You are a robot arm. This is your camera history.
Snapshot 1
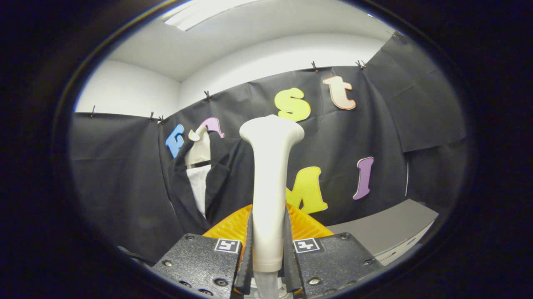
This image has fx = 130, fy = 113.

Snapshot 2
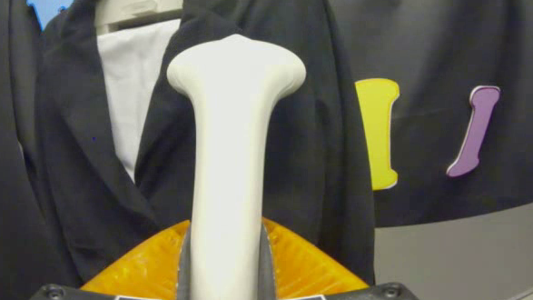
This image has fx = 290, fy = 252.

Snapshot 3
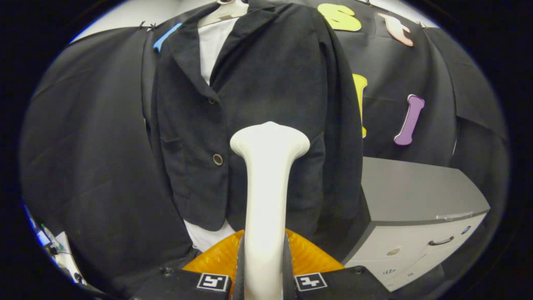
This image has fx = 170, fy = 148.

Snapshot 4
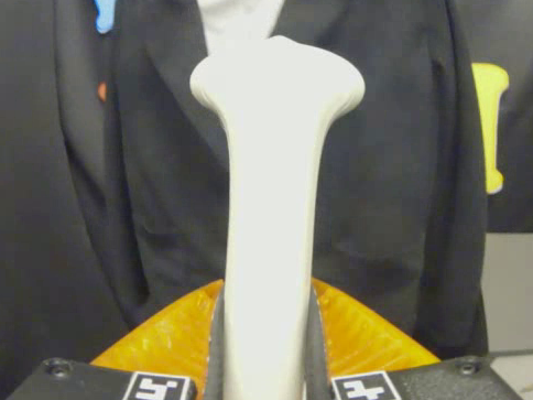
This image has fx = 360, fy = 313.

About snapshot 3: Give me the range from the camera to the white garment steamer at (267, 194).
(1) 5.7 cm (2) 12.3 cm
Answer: (2) 12.3 cm
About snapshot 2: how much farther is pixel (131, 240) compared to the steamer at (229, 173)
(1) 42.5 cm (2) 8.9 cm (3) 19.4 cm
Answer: (3) 19.4 cm
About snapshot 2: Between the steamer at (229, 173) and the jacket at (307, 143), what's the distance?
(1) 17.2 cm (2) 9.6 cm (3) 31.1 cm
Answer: (1) 17.2 cm
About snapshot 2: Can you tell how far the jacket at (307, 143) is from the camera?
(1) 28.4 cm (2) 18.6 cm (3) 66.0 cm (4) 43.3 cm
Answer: (1) 28.4 cm
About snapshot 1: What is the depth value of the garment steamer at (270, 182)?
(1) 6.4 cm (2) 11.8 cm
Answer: (2) 11.8 cm
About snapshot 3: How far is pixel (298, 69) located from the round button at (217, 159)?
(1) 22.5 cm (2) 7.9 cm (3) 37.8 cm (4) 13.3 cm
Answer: (1) 22.5 cm
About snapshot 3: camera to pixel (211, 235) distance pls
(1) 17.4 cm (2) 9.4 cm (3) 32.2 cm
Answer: (3) 32.2 cm
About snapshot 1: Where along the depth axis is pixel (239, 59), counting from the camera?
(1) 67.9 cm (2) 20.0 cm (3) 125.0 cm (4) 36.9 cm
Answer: (3) 125.0 cm
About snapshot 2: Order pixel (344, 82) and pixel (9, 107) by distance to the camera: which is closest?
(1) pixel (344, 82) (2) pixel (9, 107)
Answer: (1) pixel (344, 82)
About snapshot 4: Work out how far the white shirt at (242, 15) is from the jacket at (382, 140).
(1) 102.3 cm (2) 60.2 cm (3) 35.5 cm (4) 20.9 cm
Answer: (4) 20.9 cm
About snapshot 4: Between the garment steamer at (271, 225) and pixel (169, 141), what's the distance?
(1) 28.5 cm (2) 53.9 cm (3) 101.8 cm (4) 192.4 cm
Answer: (1) 28.5 cm
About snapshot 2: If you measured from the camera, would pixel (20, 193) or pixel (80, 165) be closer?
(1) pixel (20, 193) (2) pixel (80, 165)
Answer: (2) pixel (80, 165)
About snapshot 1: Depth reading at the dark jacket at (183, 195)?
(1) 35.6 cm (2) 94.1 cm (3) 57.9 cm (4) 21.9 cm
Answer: (1) 35.6 cm
